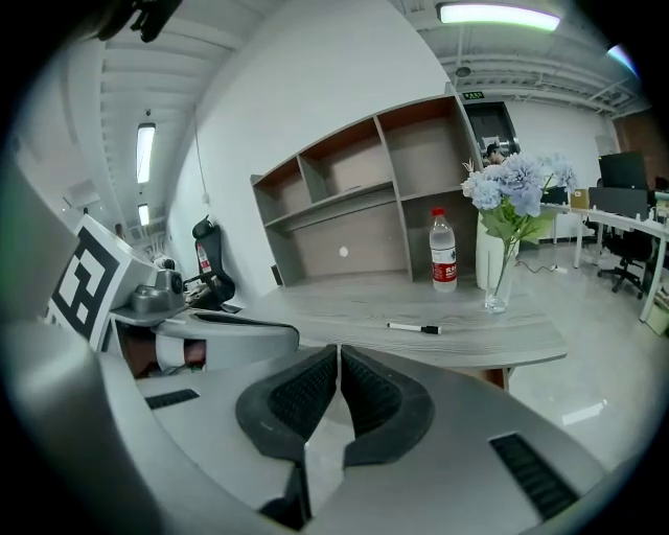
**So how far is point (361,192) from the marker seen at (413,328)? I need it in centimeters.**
44.9

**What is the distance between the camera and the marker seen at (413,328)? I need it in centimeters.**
30.0

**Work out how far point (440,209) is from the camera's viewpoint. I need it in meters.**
0.330

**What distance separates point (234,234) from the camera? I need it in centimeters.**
116.1

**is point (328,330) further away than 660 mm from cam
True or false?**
false

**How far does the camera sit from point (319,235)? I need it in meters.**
0.752

